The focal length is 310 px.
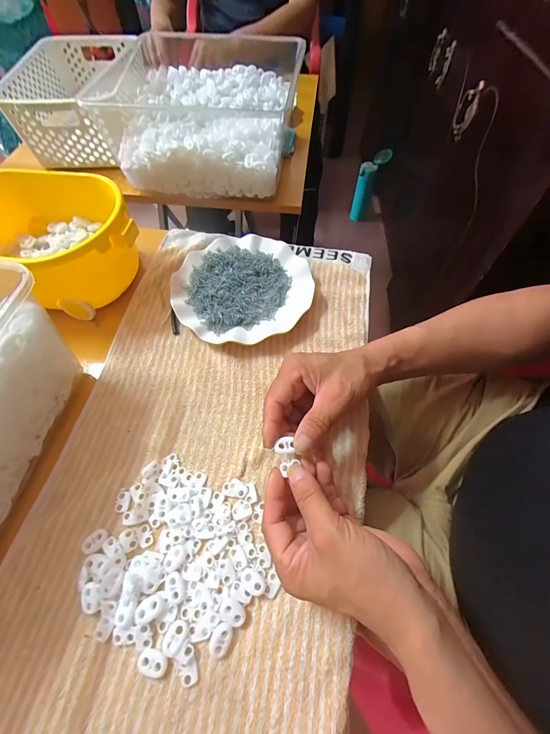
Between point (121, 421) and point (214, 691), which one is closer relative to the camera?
point (214, 691)

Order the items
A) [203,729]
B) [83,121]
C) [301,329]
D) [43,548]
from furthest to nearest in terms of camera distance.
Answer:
[83,121], [301,329], [43,548], [203,729]

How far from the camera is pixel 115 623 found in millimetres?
249

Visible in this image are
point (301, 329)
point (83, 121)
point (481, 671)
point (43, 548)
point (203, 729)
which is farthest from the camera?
point (83, 121)

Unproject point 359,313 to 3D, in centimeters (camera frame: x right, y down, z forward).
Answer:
(11.1, -7.0, 40.5)

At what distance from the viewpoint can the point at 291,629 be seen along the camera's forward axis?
0.823ft

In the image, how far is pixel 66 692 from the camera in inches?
9.22

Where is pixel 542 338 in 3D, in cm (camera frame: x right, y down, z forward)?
(28.0, -3.0, 32.6)

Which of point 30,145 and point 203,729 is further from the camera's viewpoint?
point 30,145

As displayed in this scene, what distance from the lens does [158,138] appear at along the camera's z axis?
483mm

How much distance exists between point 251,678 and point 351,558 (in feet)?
0.442

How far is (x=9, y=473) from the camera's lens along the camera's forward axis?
0.279m

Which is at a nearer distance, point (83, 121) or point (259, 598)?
point (259, 598)

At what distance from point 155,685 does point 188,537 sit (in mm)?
99

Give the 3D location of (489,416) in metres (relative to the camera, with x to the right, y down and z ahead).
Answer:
(0.258, 0.060, 0.375)

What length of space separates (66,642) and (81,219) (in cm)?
47.9

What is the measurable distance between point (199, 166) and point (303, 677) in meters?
0.625

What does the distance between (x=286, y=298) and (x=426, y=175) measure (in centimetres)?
109.3

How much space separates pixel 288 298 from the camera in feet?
1.361

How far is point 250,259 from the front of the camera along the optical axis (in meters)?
0.440

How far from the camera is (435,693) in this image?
7.11 inches

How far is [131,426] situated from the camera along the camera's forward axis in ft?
1.109

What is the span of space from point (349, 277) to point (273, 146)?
254 mm
